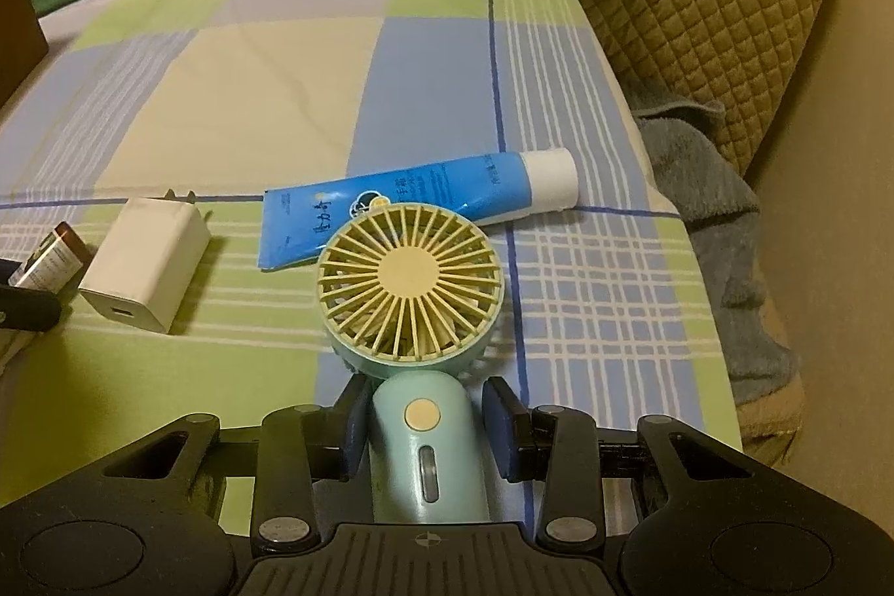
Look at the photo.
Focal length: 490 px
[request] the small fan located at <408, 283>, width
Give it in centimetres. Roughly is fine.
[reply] Around 5 centimetres across.
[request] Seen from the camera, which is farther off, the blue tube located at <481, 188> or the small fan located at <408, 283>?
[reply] Probably the blue tube.
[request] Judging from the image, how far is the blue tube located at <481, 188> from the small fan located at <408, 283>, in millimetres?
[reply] ~73 millimetres
